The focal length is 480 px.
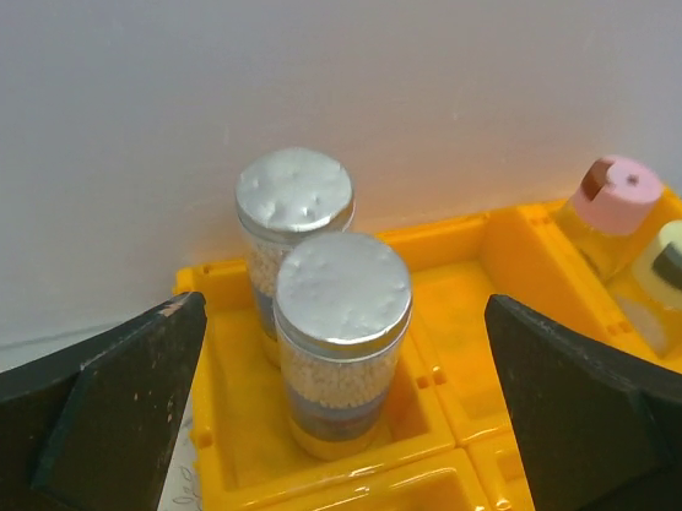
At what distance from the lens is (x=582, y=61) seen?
1.050 feet

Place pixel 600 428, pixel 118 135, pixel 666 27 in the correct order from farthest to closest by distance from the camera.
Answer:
pixel 666 27 > pixel 118 135 > pixel 600 428

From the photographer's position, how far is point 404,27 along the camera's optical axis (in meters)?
0.264

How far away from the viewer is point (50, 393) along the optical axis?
0.251ft

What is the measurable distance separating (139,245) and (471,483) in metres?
0.247

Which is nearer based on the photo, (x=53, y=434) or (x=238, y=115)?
(x=53, y=434)

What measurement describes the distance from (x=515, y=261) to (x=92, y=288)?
301 mm

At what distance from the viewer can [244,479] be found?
0.937ft

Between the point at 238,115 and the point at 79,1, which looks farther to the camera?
the point at 238,115

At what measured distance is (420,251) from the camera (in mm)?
374

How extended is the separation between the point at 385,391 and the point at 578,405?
0.507ft

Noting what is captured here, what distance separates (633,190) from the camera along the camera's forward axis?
0.309m

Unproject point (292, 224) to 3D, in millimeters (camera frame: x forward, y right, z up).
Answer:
(217, -22, 14)

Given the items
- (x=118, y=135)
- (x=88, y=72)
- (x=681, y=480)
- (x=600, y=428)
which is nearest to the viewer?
(x=681, y=480)

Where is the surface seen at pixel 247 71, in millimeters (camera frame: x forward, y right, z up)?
(257, -50, 99)

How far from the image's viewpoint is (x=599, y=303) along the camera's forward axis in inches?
11.32

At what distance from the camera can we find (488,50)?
0.960 ft

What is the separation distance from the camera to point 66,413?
0.081 m

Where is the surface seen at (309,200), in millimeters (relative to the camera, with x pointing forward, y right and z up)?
(227, -15, 26)

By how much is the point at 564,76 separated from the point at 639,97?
0.082 m

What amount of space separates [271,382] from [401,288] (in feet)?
0.540

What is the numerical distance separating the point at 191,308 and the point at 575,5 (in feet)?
0.952

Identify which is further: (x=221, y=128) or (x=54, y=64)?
(x=221, y=128)
